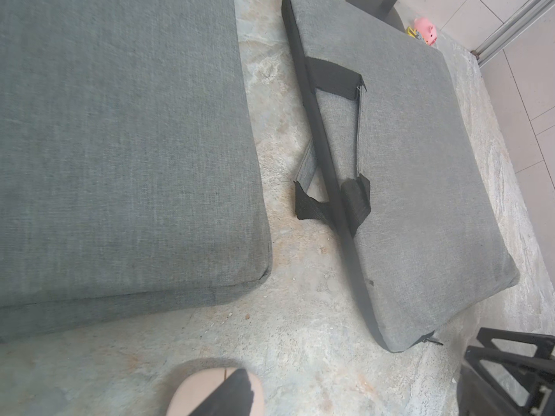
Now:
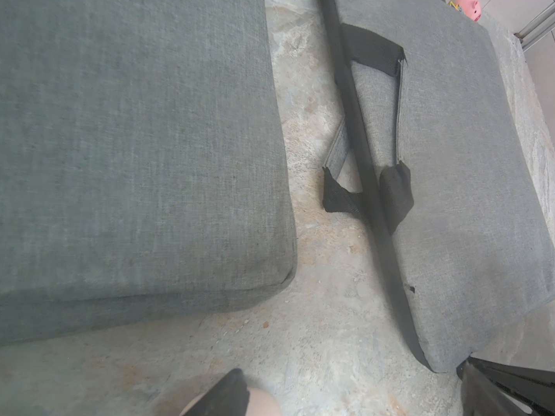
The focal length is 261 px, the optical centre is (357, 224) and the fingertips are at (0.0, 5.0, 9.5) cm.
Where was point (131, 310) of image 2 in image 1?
[134, 305]
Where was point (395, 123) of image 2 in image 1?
[355, 141]
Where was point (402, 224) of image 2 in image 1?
[362, 228]
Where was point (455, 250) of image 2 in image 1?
[409, 248]
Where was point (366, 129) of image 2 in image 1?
[329, 147]
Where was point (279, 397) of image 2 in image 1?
[261, 377]
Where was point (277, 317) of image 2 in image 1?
[257, 310]
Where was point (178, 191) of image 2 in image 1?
[170, 207]
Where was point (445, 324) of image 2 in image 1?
[399, 311]
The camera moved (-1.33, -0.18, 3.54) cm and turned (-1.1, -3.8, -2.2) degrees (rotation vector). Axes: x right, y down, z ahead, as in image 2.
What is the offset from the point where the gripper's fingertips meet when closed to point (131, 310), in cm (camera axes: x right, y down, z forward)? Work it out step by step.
In image 1: (134, 305)
Lens distortion: small
Without the rotation = (134, 305) rotated by (1.1, 3.8, 2.2) degrees = (161, 288)
Parallax in x = 161 - 131 = 30 px
Pixels from centre = 161 - 357 = -196 px
Depth = (focal length × move right - pixels from centre × move ahead) / parallax = (261 × (-1.33) - (-196) × 3.54) / 30 = (-347.13 - (-693.84)) / 30 = 346.71 / 30 = 11.6 cm
Right of the camera ≈ -10.1 cm
Down from the camera ≈ 3.6 cm
From the fingertips = (right, down, depth) - fingertips = (-10.1, 3.6, 11.6) - (0.0, 5.0, 9.5) = (-10.1, -1.4, 2.1) cm
Would closing now pinch that exact spot? no
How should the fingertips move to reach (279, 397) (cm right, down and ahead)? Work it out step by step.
In image 1: (261, 377)
Lens distortion: small
Without the rotation = (261, 377) rotated by (1.1, 3.8, 2.2) degrees = (276, 364)
Parallax in y = 364 - 397 = -33 px
Pixels from centre = 364 - 224 = 140 px
Depth = (focal length × move down - pixels from centre × move ahead) / parallax = (261 × (-0.18) - 140 × 3.54) / (-33) = (-46.98 - 495.6) / (-33) = -542.58 / (-33) = 16.4 cm
Right of the camera ≈ -4.9 cm
Down from the camera ≈ 10.1 cm
From the fingertips = (right, down, depth) - fingertips = (-4.9, 10.1, 16.4) - (0.0, 5.0, 9.5) = (-4.9, 5.1, 6.9) cm
Would closing now pinch that exact spot? no
